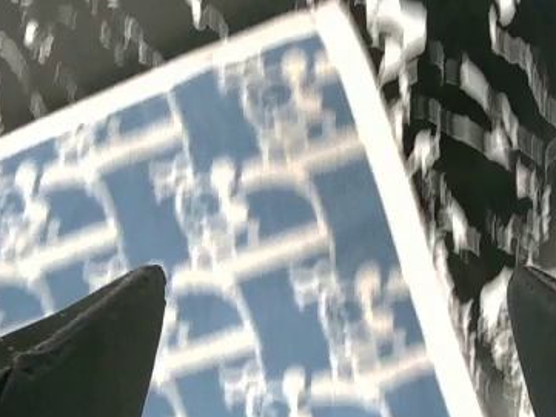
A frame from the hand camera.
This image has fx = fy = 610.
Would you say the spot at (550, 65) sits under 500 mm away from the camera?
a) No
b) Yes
b
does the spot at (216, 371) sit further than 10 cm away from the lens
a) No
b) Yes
b
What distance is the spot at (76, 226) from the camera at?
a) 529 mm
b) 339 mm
b
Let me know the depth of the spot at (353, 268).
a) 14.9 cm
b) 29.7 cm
b
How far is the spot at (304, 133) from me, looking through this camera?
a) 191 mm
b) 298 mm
b
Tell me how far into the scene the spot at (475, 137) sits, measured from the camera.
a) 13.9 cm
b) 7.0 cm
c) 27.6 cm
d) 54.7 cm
c
